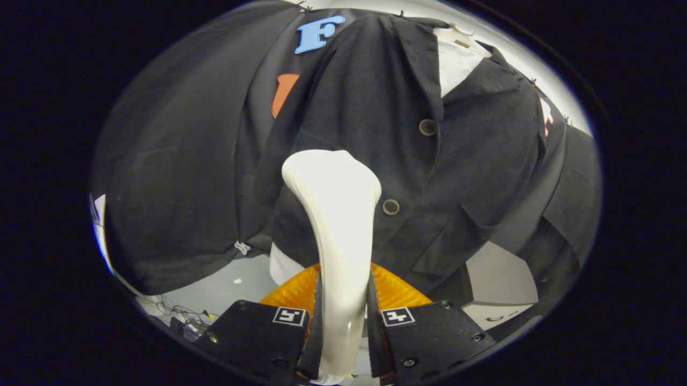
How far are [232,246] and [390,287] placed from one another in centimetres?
129.4

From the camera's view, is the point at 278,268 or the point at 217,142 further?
the point at 217,142

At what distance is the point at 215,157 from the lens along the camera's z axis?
2.167ft

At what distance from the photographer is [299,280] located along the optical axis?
10.4 centimetres

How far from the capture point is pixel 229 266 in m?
0.951

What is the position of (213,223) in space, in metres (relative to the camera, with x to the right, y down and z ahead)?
(-0.803, 0.163, 0.822)

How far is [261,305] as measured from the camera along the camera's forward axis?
64 millimetres

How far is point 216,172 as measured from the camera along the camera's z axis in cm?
70.6

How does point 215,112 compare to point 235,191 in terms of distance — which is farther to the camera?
point 235,191

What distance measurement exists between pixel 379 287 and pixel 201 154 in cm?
91.4

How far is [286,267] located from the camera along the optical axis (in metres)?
0.291

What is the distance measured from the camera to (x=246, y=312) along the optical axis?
0.056 meters

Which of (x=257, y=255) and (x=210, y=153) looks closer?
(x=210, y=153)

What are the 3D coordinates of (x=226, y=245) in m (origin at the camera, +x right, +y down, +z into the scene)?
(-0.836, 0.357, 0.967)

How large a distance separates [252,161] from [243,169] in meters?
0.077

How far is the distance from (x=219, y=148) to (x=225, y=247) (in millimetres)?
780

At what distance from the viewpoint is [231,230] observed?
95.6cm

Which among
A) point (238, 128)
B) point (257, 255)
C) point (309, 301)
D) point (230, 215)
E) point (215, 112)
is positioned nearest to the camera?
point (309, 301)

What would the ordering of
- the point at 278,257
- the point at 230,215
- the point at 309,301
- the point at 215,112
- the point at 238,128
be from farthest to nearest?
the point at 230,215 → the point at 238,128 → the point at 215,112 → the point at 278,257 → the point at 309,301

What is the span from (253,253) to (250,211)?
1.343 ft

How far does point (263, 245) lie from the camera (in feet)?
3.735

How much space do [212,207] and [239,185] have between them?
220 mm

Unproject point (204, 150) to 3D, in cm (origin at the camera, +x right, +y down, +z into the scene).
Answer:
(-67.1, -26.8, 58.7)
